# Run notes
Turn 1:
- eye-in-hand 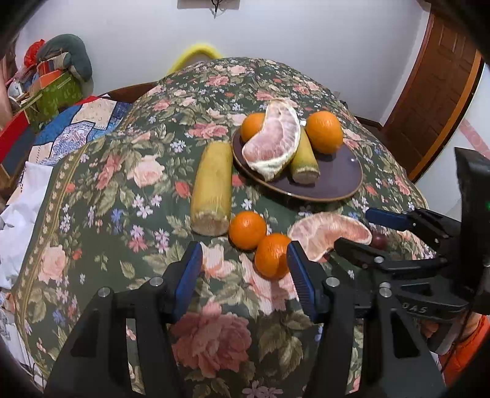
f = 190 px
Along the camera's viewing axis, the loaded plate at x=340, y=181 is 23.3 centimeters out.
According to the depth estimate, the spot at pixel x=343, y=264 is 16.3 centimeters from the camera.
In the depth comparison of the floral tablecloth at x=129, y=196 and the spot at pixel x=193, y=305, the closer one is the spot at pixel x=193, y=305.
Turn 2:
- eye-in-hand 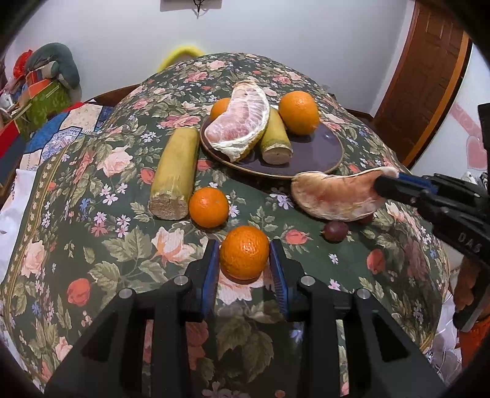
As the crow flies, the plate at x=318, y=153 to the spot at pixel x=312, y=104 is 7.1 centimeters.
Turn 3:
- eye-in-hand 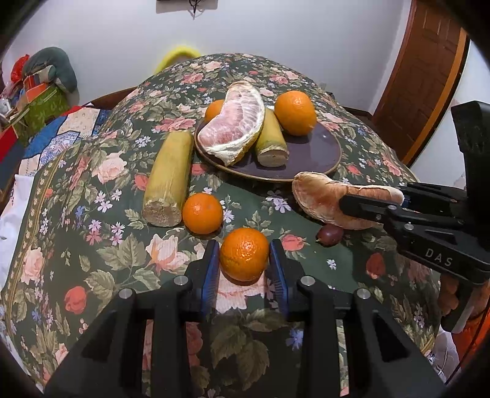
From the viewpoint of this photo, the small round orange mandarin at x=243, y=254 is 10.9 centimeters away.
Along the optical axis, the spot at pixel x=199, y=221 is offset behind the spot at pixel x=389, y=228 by 4.0 centimeters.
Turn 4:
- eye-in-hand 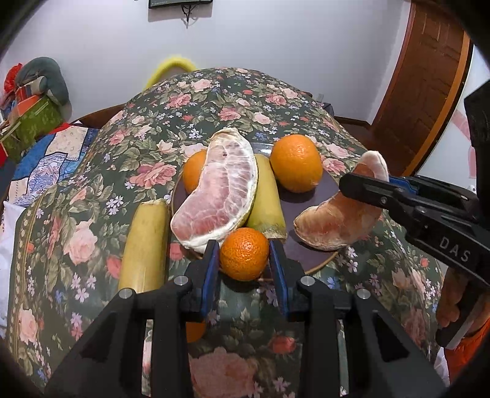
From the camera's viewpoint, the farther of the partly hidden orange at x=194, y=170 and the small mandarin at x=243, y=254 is the partly hidden orange.
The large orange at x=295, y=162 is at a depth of 18.3 centimeters.
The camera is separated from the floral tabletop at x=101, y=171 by 18.7 centimeters.
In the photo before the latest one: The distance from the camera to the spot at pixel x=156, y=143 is 21.5 centimeters.
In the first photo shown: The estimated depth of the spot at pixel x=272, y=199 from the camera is 20.9 centimeters.
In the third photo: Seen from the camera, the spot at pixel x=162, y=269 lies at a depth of 12.3 centimeters.
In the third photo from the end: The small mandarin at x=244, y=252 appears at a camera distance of 10.9 centimeters.
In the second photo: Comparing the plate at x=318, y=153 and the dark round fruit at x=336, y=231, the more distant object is the plate.
